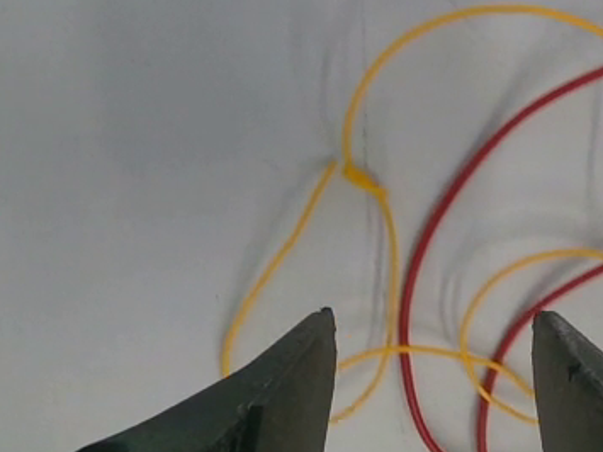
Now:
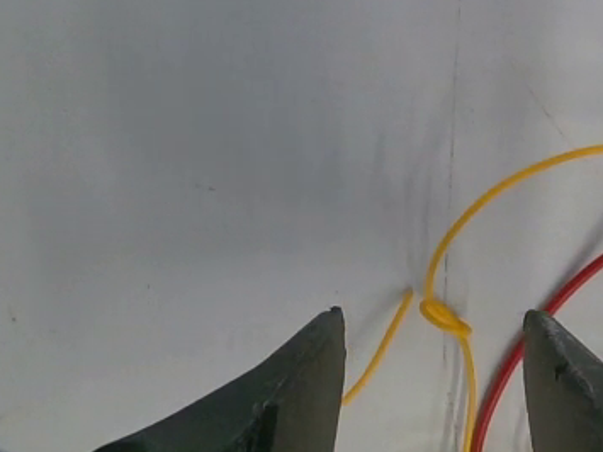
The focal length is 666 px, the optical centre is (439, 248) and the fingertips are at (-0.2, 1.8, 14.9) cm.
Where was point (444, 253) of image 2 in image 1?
[361, 122]
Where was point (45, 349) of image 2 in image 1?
out of view
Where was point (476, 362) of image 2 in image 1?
[397, 226]
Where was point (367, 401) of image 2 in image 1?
[297, 263]
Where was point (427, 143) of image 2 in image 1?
[340, 21]
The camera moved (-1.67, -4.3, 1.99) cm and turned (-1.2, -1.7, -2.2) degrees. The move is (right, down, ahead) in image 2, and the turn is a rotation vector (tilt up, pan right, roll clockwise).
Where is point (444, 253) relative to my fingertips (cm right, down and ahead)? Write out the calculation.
Same point in image 1: (361, 122)
Lens distortion: small
Corrected for the turn = (361, 122) rotated by (1.2, 1.7, 2.2) degrees = (386, 105)
Parallax in y = 105 - 253 = -148 px
Pixels from centre = 105 - 248 = -143 px
Depth = (focal length × move down - pixels from centre × move ahead) / parallax = (666 × (-4.3) - (-143) × 1.99) / (-148) = (-2863.8 - (-284.57)) / (-148) = -2579.23 / (-148) = 17.4 cm
Right of the camera = (x - centre x) × depth / focal length = (444 - 439) × 17.4 / 666 = 0.1 cm
Down from the camera = (y - centre y) × depth / focal length = (253 - 248) × 17.4 / 666 = 0.1 cm
From the fingertips = (right, down, depth) - fingertips = (0.1, 0.1, 17.4) - (-0.2, 1.8, 14.9) = (0.3, -1.7, 2.5) cm
If I closed now, would that point be between the fingertips? no
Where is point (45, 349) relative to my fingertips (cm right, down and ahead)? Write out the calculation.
Same point in image 1: out of view, so can't triangulate
Depth by eye ≈ 16.3 cm
Right of the camera ≈ -9.8 cm
Down from the camera ≈ 2.5 cm
From the fingertips = (right, down, depth) - fingertips = (-9.8, 2.5, 16.3) - (-0.2, 1.8, 14.9) = (-9.6, 0.7, 1.4) cm
If I closed now, would that point be between the fingertips? no
